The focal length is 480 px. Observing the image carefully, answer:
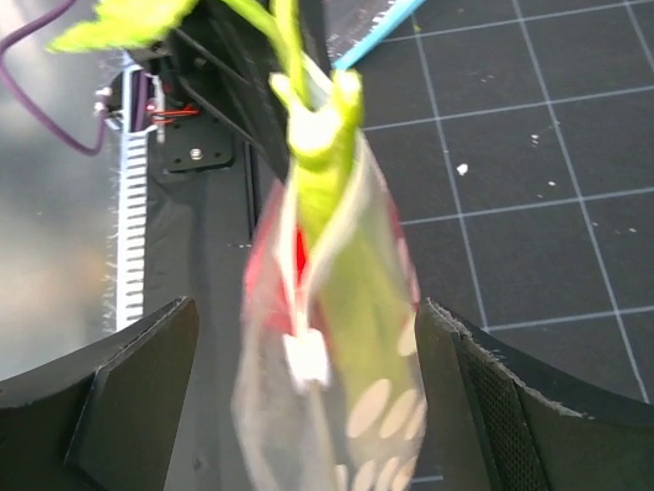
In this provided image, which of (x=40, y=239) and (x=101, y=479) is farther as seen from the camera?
(x=40, y=239)

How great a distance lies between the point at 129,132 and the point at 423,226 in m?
0.312

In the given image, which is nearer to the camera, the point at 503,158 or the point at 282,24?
the point at 282,24

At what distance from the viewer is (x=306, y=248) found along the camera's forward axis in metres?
0.138

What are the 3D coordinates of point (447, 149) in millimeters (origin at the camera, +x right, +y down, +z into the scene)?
(114, -90, 460)

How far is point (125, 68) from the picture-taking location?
52.2 centimetres

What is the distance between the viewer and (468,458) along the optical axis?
0.099 metres

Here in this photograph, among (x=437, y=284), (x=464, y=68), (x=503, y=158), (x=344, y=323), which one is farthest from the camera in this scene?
(x=464, y=68)

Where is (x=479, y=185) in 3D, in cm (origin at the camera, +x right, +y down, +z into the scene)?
(14.0, -5.5, 44.6)

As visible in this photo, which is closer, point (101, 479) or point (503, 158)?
point (101, 479)

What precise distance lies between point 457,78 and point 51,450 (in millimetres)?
494

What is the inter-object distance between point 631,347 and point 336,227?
361 millimetres

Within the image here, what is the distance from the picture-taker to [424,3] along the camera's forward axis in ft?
1.708

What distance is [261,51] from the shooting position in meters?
0.152

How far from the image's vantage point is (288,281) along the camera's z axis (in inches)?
5.25

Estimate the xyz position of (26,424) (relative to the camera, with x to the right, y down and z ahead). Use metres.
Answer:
(-0.039, 0.023, 0.060)

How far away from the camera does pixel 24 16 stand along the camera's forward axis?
0.562 m

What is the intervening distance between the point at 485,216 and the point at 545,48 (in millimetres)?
196

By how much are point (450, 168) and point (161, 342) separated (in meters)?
0.386

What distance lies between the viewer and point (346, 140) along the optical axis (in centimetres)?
12.6

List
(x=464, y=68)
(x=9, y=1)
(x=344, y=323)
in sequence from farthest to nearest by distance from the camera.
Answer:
(x=9, y=1) > (x=464, y=68) > (x=344, y=323)

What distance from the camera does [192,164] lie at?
18.37 inches

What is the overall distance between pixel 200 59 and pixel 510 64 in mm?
393
